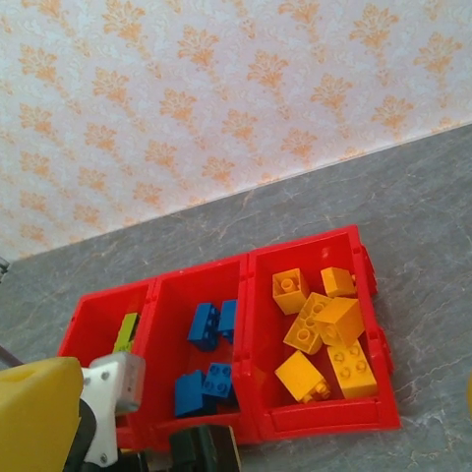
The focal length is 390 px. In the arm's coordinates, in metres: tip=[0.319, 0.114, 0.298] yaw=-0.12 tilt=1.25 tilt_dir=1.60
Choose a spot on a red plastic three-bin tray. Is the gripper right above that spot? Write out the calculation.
Red plastic three-bin tray: at (267, 415)
Where the gripper would land: below the image
Offset right in the image ~ -0.110 m
Offset up in the image ~ 0.076 m
Image right, in the arm's axes = (cos(yaw), sin(yaw)) = (cos(-0.12), sin(-0.12)) = (0.993, -0.120)
Image up, in the arm's axes = (-sin(yaw), cos(yaw)) = (0.120, 0.993)
Move = offset right * image right + offset up * image up = -0.110 * (0.993, -0.120) + 0.076 * (0.120, 0.993) = (-0.100, 0.089) m
Target = tip + move = (0.319, 0.114) + (-0.100, 0.089) = (0.219, 0.203) m
Length of the move = sqrt((-0.100)**2 + 0.089**2) = 0.134 m
Lined up (within 0.02 m)? 0.134 >= 0.02, so no
